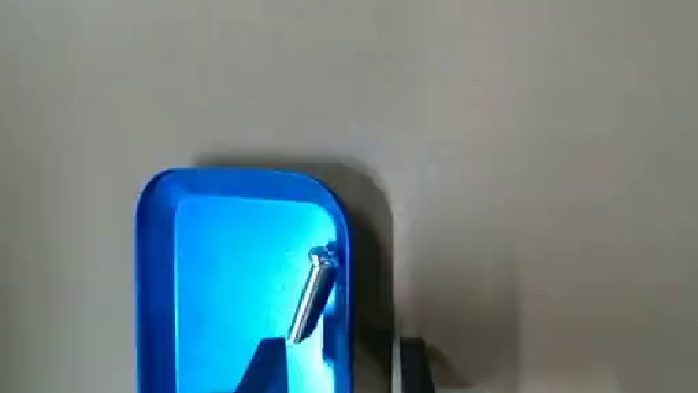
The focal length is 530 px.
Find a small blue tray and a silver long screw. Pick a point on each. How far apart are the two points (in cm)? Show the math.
Small blue tray: at (230, 256), depth ≈ 18.7 cm
Silver long screw: at (309, 292), depth ≈ 16.3 cm
Gap across the image ≈ 3.2 cm
Depth gap = 18.7 - 16.3 = 2.4 cm
Distance = sqrt(gap across the image^2 + depth gap^2) = sqrt(3.2^2 + 2.4^2) = 4.0 cm
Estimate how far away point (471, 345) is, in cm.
15.3
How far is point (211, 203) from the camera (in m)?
0.189
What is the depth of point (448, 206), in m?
0.154
